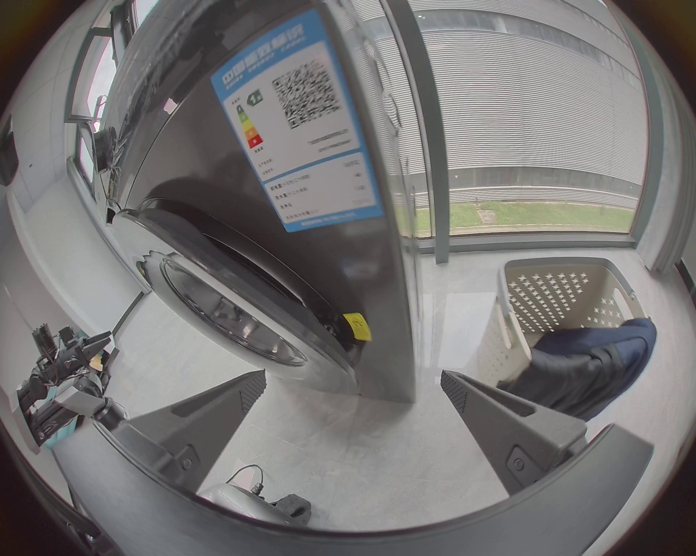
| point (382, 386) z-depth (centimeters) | 37 |
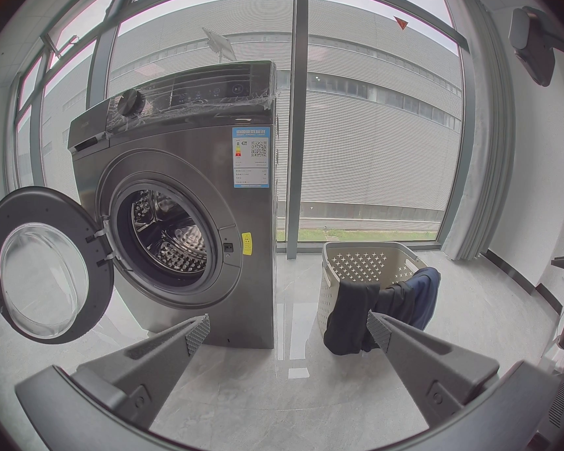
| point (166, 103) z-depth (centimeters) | 24 |
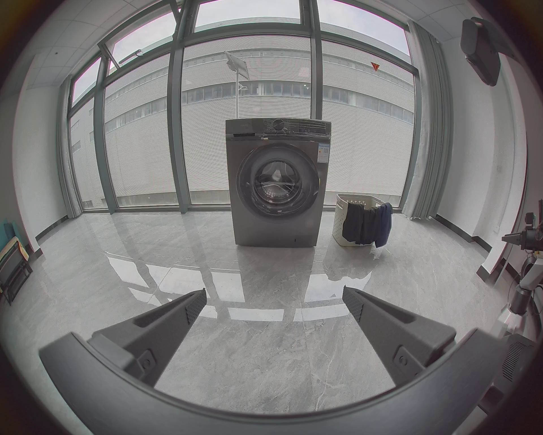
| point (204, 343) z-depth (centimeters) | 45 |
